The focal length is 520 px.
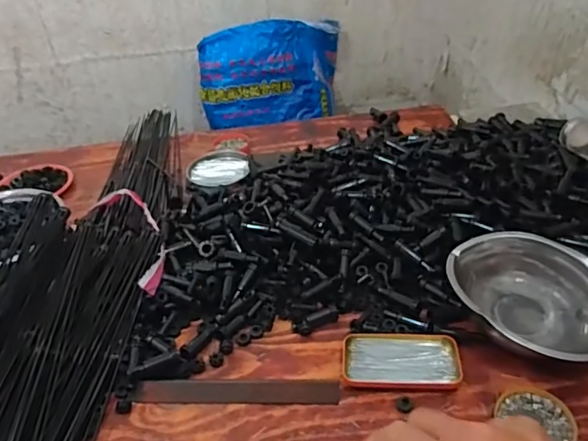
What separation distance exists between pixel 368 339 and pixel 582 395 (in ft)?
0.85

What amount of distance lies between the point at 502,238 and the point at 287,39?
4.265 ft

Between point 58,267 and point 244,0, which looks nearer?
point 58,267

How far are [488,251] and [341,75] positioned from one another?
1509 mm

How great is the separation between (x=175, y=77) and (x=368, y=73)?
30.36 inches

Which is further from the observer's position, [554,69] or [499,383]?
[554,69]

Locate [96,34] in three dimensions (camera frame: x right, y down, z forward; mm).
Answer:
(-701, -660, 1834)

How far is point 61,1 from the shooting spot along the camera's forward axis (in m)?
1.77

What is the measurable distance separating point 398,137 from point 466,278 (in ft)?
1.49

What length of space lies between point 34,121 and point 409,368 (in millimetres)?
1926

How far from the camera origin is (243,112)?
1.89m

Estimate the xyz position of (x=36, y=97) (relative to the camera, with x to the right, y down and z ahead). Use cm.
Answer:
(-99.9, -47.6, 199.7)

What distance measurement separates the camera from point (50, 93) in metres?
1.99

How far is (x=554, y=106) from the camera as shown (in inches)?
46.88

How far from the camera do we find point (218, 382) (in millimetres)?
669

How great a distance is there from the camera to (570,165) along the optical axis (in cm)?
92.1

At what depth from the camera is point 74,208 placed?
3.417 ft

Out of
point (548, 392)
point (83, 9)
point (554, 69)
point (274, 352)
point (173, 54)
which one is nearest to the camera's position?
point (548, 392)

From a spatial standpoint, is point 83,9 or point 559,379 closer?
point 559,379

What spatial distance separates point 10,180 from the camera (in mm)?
1107

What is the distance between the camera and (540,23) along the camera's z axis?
47.69 inches

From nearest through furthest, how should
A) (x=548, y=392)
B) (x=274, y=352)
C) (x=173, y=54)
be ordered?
(x=548, y=392) < (x=274, y=352) < (x=173, y=54)

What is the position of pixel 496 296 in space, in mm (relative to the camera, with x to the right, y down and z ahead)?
(286, 107, 728)
